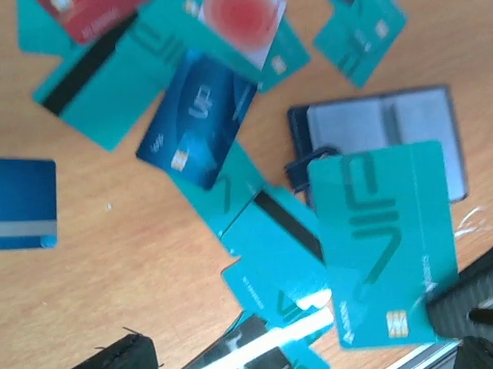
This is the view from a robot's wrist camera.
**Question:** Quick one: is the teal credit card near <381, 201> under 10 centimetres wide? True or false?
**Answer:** True.

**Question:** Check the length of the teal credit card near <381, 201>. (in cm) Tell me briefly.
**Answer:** around 8.3 centimetres

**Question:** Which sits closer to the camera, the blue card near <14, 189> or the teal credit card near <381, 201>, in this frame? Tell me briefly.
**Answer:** The teal credit card, it seems.

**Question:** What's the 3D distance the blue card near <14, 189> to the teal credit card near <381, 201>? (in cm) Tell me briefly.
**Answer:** ~21.4 centimetres

